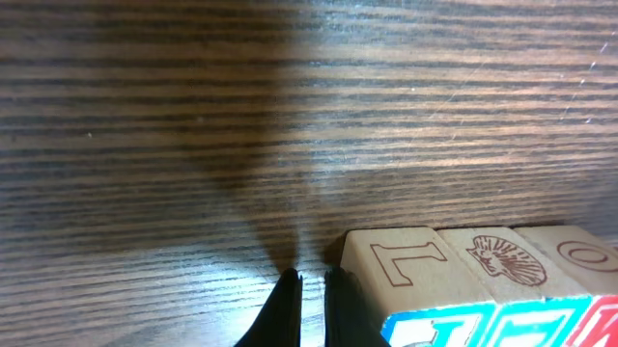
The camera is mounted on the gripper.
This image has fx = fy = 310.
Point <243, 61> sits 7 centimetres from the camera.
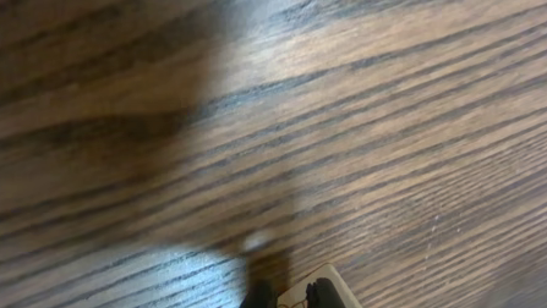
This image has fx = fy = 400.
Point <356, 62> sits 9 centimetres from the camera.
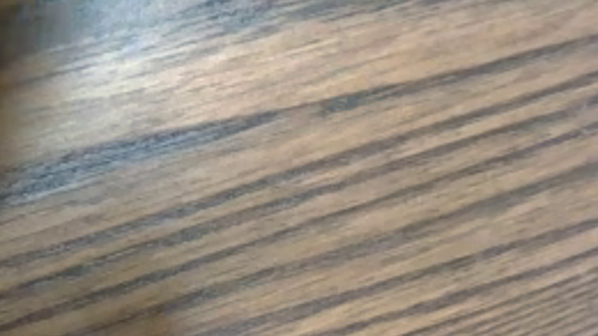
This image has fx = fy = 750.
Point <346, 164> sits 10 centimetres from the camera.
